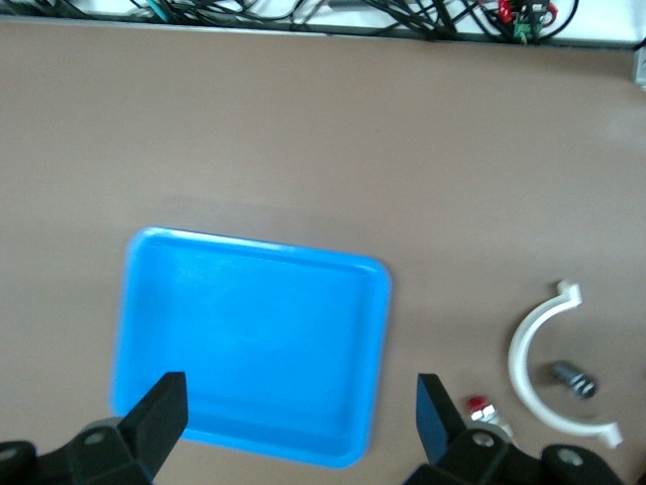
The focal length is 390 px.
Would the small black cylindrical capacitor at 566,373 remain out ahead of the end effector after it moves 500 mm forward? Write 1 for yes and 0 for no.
0
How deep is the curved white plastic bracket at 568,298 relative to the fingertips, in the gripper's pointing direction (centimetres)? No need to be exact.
29
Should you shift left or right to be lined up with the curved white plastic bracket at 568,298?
right
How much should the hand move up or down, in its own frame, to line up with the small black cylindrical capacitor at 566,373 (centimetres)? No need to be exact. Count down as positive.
11
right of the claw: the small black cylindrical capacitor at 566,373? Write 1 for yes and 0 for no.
1
